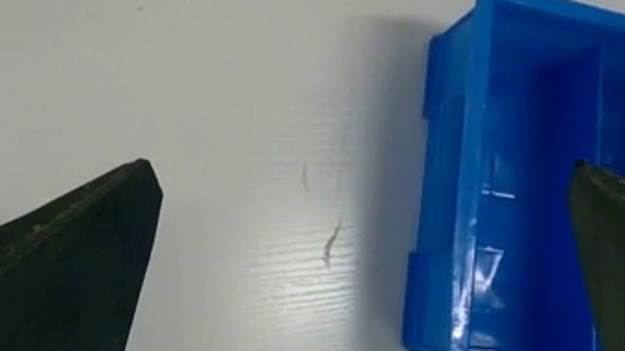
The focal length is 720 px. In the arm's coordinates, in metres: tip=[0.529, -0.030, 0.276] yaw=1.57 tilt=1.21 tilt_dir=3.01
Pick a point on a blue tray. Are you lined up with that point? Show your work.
Blue tray: pixel (543, 85)
Going straight down, the gripper lands at: (228, 267)
Gap right in the image ≈ 0.193 m
Gap up in the image ≈ 0.117 m
Image right, in the arm's axes = (cos(yaw), sin(yaw)) = (cos(1.57), sin(1.57)) = (0.001, 1.000)
Image up, in the arm's axes = (-sin(yaw), cos(yaw)) = (-1.000, 0.001)
Move = gap right × image right + gap up × image up = 0.193 × (0.001, 1.000) + 0.117 × (-1.000, 0.001) = (-0.117, 0.193) m
New position = tip + move = (0.529, -0.030) + (-0.117, 0.193) = (0.412, 0.163) m
Length of the move = √((-0.117)² + 0.193²) = 0.226 m
Lined up (within 0.02 m)? 0.226 ≥ 0.02, so no
